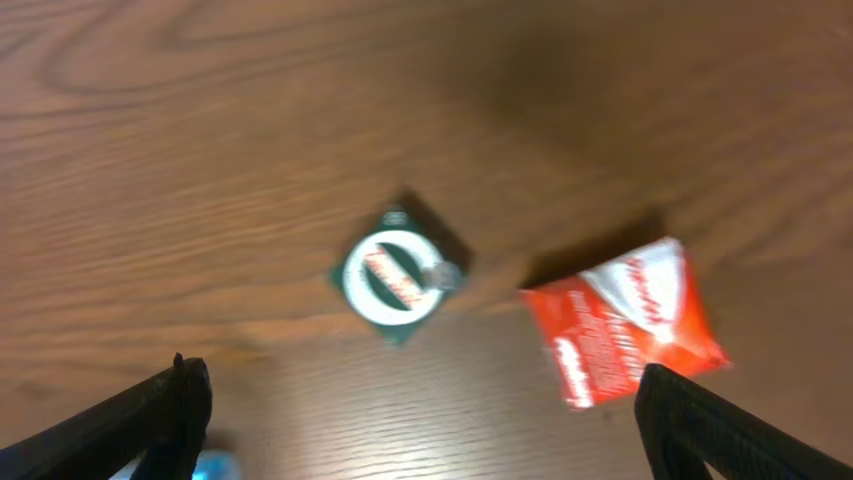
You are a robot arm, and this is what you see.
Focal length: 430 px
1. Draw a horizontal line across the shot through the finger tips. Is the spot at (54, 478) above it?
no
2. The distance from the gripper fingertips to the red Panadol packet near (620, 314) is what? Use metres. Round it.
0.17 m
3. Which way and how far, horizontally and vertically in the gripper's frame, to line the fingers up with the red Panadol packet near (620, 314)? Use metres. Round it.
right by 0.10 m and down by 0.06 m
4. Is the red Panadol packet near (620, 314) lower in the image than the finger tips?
no
